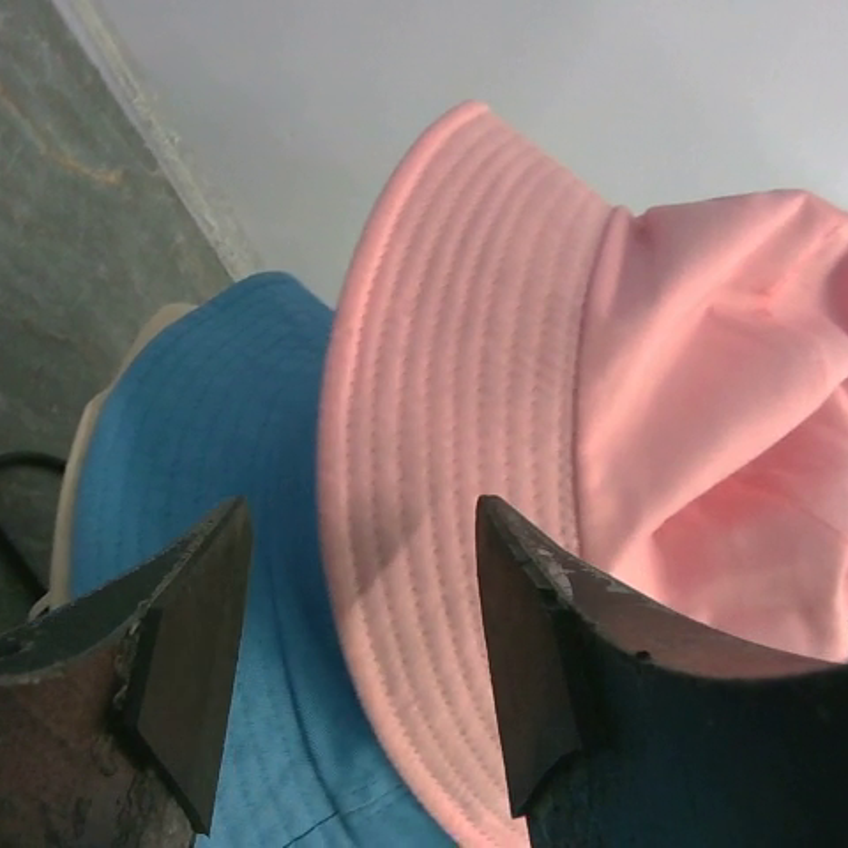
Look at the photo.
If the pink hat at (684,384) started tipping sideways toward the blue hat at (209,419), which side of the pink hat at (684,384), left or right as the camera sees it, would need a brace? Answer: Left
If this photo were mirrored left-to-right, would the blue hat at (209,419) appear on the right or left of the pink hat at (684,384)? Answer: Right
